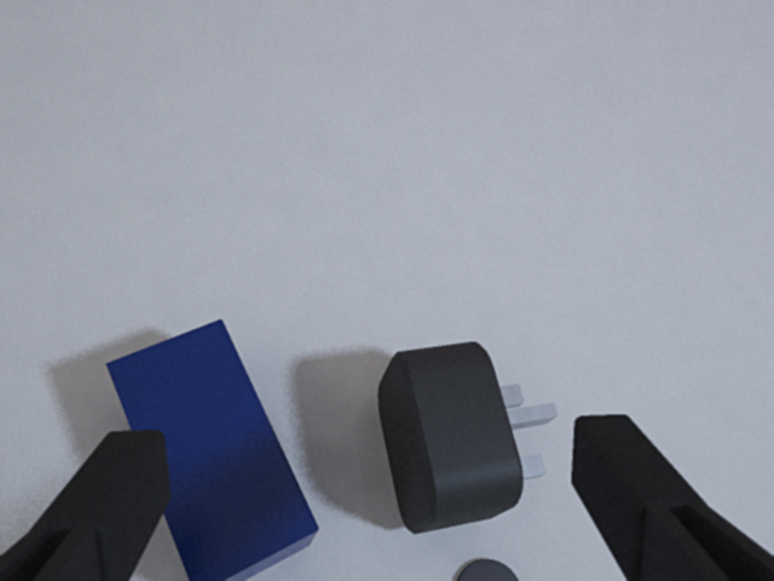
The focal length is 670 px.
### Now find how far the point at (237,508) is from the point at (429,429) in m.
0.05

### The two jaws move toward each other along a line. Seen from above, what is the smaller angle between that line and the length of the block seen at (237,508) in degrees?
64

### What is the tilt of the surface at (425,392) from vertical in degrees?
90

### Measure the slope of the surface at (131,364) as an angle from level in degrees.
0

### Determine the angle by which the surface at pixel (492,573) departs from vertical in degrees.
90

